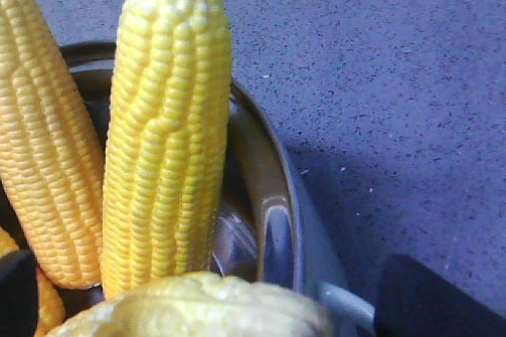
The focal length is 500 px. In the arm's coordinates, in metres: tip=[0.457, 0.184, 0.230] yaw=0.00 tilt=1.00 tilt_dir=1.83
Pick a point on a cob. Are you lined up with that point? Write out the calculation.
Cob: at (170, 81)
Going straight down, the gripper lands at: (214, 288)
Offset right in the image ≈ -0.018 m
Offset up in the image ≈ 0.075 m
Image right, in the arm's axes = (cos(yaw), sin(yaw)) = (cos(0.00), sin(0.00)) = (1.000, 0.000)
Image up, in the arm's axes = (-sin(yaw), cos(yaw)) = (0.000, 1.000)
Move = offset right * image right + offset up * image up = -0.018 * (1.000, 0.000) + 0.075 * (0.000, 1.000) = (-0.018, 0.075) m
New position = tip + move = (0.457, 0.184) + (-0.018, 0.075) = (0.439, 0.259) m
Length of the move = sqrt((-0.018)^2 + 0.075^2) = 0.077 m
Lined up (within 0.02 m)? 0.077 >= 0.02, so no
